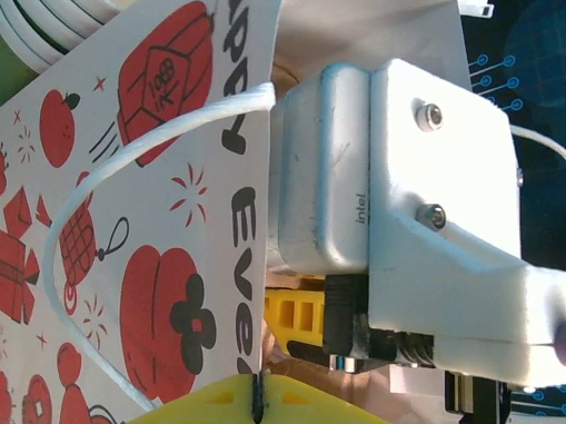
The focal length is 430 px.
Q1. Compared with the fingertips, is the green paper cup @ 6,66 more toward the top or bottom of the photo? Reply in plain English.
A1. The green paper cup @ 6,66 is nearer the top of the photo than the fingertips.

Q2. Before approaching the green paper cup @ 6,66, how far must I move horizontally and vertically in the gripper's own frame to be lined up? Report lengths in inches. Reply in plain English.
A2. Aligning the claw with the green paper cup @ 6,66 in the gripper's own frame takes 5.6in to the left and 2.0in up.

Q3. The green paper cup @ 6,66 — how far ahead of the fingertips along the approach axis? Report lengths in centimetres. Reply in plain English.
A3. The forward offset of the green paper cup @ 6,66 from the gripper's fingertips along the gripper's axis is 18.6cm.

